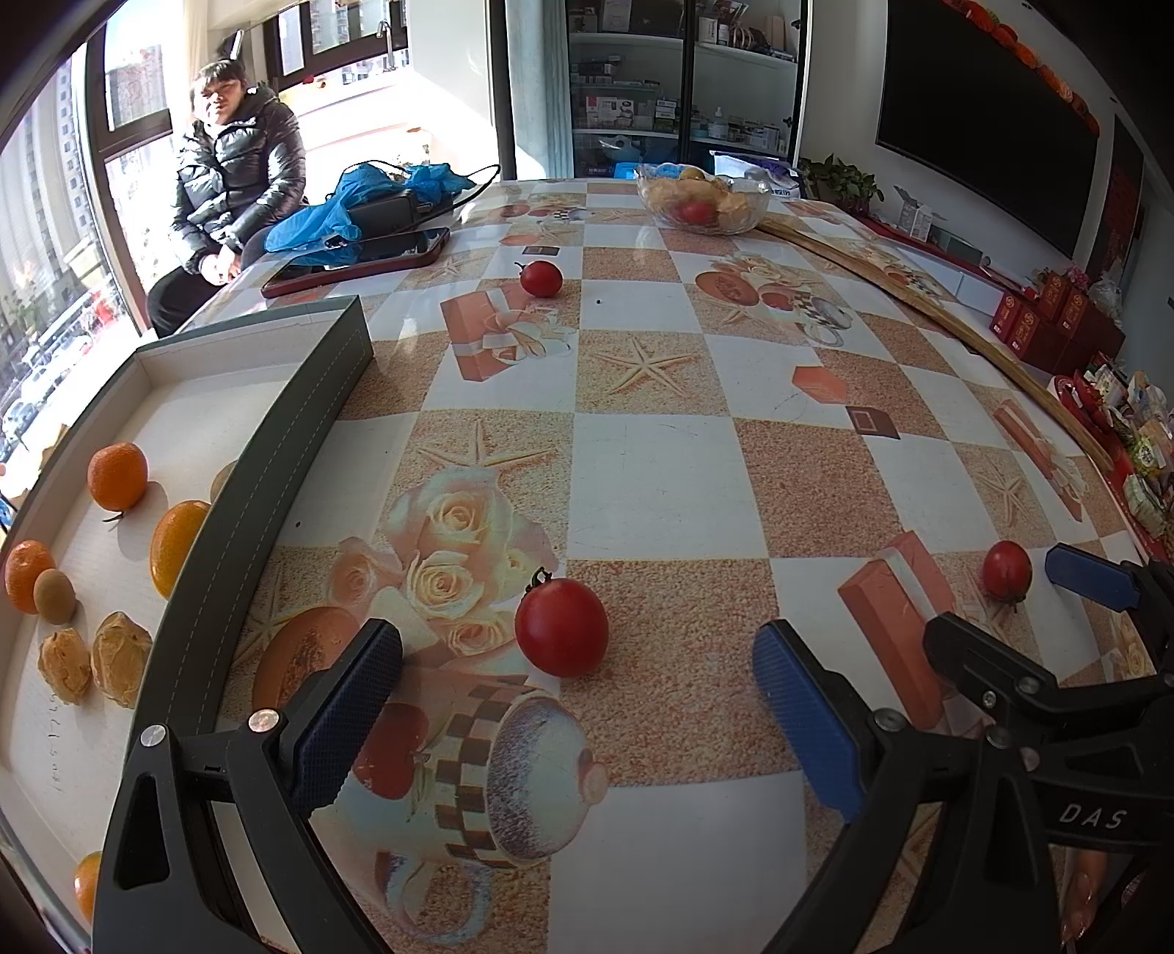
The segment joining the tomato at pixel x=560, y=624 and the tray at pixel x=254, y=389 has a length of 21.0 cm.
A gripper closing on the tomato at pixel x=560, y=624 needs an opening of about 2.3 cm.
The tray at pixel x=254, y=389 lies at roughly 19.1 cm from the camera.
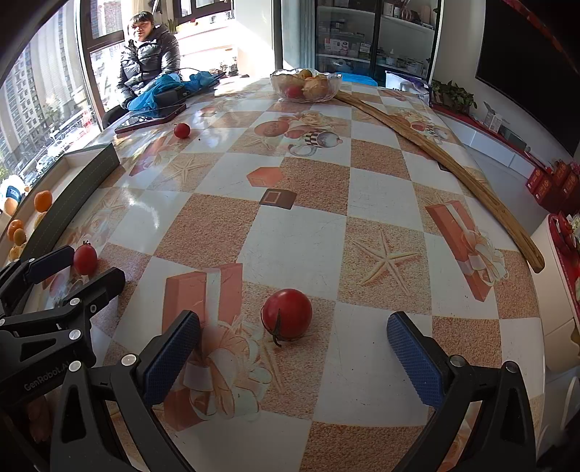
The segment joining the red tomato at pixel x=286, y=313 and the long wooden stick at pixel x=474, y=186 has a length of 22.6 cm.
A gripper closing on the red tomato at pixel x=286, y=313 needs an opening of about 2.4 cm.
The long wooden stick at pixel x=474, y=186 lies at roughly 17.0 cm from the camera.
